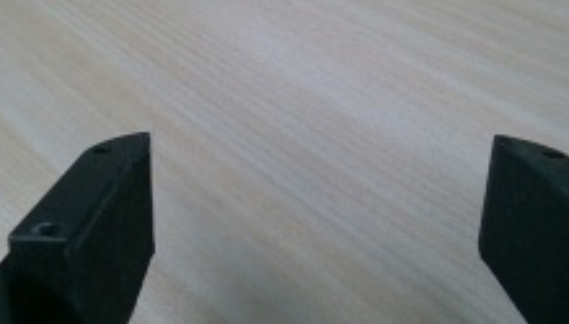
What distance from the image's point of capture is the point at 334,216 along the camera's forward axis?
0.130 m

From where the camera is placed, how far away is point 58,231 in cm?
6.6

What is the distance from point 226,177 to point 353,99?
0.038 meters

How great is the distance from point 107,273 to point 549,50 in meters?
0.125

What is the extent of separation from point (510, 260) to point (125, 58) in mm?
117

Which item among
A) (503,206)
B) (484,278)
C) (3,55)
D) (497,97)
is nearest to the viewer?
(503,206)

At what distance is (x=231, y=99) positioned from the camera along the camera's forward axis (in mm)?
149

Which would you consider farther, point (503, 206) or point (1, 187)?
point (1, 187)

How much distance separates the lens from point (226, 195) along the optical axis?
13.5 centimetres

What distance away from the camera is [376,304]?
119 millimetres

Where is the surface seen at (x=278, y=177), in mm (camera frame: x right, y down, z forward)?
(-2, 4, 136)

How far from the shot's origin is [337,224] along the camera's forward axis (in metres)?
0.129

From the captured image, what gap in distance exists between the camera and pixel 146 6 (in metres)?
0.170

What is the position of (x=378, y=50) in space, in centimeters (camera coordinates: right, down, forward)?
(2.6, -3.0, 15.3)

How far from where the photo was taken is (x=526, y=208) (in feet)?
0.278

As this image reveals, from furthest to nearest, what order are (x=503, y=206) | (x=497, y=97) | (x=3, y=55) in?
(x=3, y=55) > (x=497, y=97) > (x=503, y=206)

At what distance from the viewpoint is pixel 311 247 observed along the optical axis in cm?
12.7

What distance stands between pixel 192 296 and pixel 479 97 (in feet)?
0.278

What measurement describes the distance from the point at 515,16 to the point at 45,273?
138 millimetres

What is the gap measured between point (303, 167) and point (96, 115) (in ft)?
0.194

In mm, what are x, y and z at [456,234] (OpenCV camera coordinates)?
(37, 16, 125)

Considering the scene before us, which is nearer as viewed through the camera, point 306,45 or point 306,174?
point 306,174

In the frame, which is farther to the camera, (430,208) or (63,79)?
(63,79)
